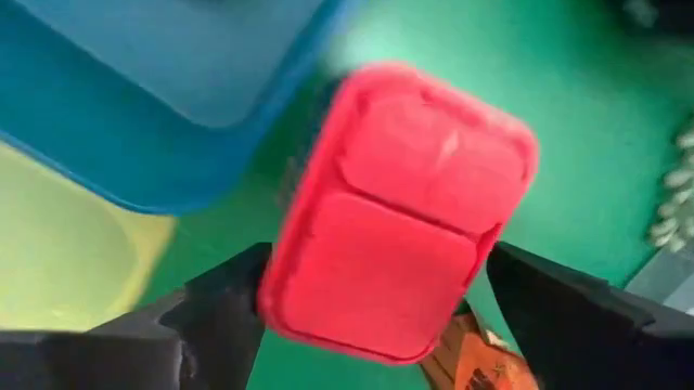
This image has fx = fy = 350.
| the pink-red cube at (x=396, y=211) distance (gripper tips) | 4.3 centimeters |
